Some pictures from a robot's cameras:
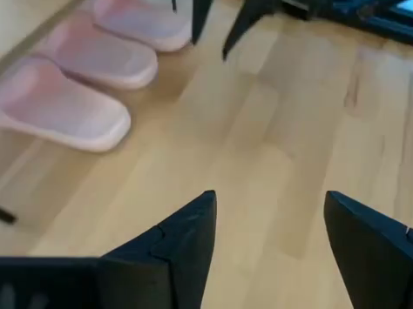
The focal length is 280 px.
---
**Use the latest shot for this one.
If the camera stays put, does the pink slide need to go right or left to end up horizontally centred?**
Right

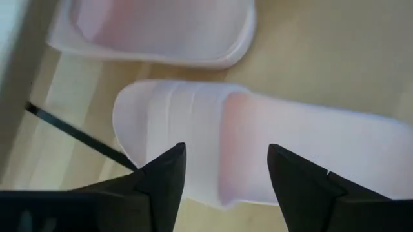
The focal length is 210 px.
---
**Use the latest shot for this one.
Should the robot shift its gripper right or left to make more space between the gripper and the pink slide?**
Left

